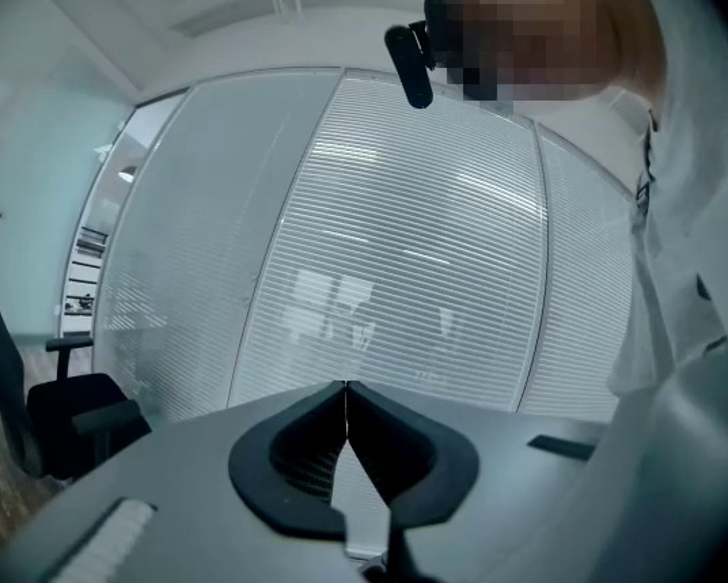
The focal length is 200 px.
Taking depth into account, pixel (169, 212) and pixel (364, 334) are 112 cm apart.
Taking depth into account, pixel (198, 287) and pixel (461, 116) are 147 cm apart.
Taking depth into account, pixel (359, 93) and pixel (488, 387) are 145 cm apart.
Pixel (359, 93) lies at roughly 79 cm from the camera.
